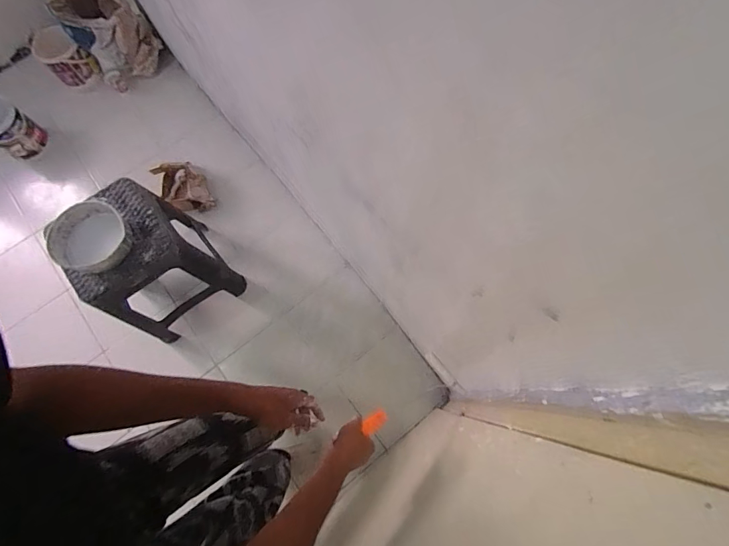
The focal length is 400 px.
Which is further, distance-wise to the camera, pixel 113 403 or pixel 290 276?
pixel 290 276

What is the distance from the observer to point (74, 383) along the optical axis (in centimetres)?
47.9

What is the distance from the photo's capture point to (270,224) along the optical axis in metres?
1.679

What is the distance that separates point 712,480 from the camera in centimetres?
25.5

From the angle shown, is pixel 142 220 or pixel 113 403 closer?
pixel 113 403

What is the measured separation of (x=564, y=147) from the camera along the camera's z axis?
2.196 ft

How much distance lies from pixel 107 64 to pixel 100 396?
2.049 meters

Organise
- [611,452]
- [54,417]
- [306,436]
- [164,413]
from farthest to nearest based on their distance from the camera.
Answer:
[306,436] → [164,413] → [54,417] → [611,452]

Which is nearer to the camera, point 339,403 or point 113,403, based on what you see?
point 113,403

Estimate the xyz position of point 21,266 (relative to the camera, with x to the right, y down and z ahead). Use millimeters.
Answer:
(-1637, -30, 1889)

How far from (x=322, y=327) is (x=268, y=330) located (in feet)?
0.723

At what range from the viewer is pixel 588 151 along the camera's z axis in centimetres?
64.9

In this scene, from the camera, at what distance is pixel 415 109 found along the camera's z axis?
73.9 centimetres

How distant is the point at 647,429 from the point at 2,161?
2543 mm

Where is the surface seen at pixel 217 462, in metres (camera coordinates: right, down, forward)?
(-0.274, 0.353, 0.735)

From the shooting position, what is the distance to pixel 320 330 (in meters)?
1.582

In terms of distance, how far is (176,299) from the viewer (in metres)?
1.441

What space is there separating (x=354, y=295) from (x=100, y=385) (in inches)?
44.07

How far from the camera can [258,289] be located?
162.6 cm

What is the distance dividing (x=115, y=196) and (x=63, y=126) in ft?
3.732

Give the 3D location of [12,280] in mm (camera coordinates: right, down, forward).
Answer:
(-1659, 36, 1867)

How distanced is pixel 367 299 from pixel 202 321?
2.194 feet

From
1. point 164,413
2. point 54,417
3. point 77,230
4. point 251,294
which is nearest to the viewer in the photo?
point 54,417
